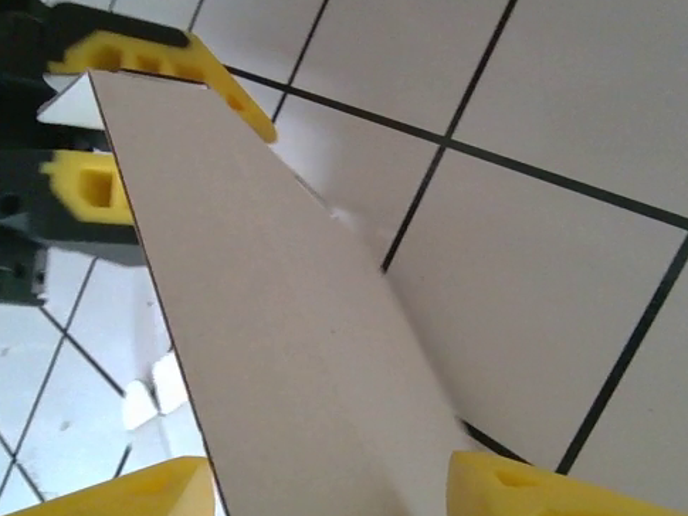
**depth from camera for the spot at (647,210)
Reply in plain English.**
From where the picture was taken, the spot at (647,210) is about 19.9 cm away.

**Range to the spot at (82,217)? Reply in plain English.**
In this image, the depth of the spot at (82,217) is roughly 15.2 cm.

**Can you measure the spot at (300,486) to the spot at (385,202)? Reply in plain English.**
The vector from the spot at (300,486) to the spot at (385,202) has a length of 17.7 cm.

